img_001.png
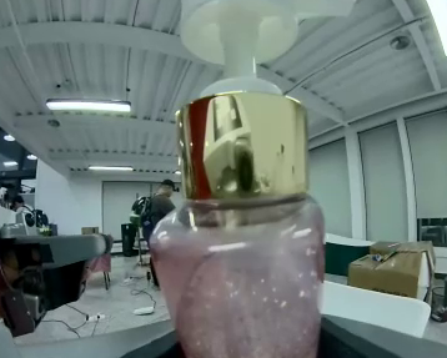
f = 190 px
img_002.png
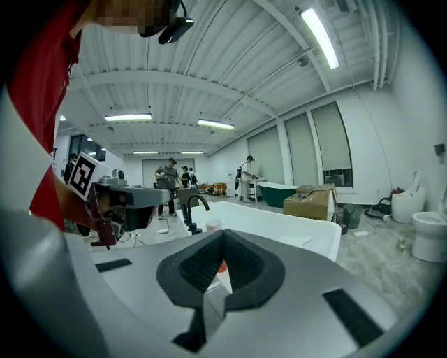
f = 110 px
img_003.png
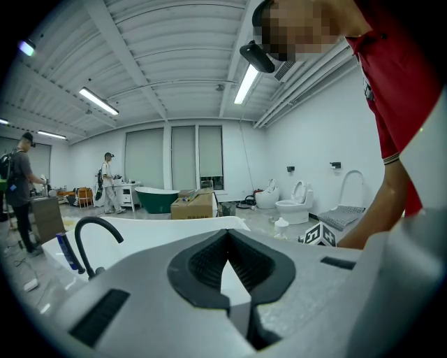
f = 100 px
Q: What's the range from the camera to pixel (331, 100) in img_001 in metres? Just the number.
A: 3.04
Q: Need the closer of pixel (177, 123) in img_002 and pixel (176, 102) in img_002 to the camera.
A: pixel (176, 102) in img_002
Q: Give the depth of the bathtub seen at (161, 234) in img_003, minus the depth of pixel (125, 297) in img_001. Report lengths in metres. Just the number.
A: -1.49
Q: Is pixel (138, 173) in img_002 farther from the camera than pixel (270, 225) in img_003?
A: yes
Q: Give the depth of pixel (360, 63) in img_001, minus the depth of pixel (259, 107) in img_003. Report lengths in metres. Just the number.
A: -0.82
